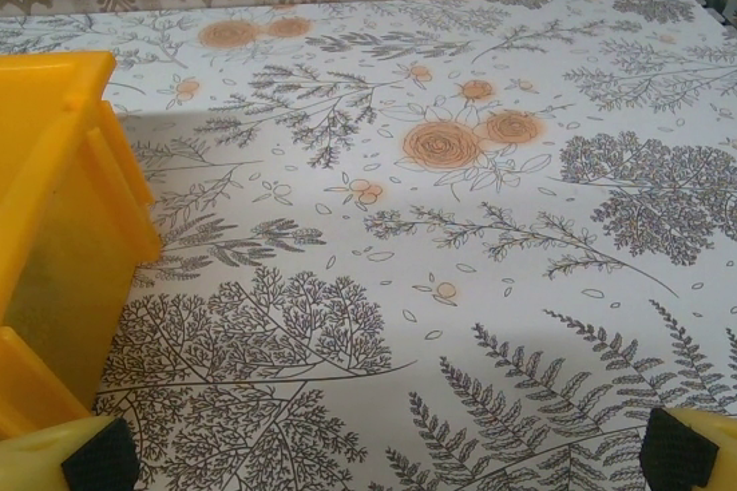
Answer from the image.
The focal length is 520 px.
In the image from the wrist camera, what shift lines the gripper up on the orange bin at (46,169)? 96mm left, 28mm up
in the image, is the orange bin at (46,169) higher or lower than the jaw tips Higher
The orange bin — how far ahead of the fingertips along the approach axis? Approximately 71mm
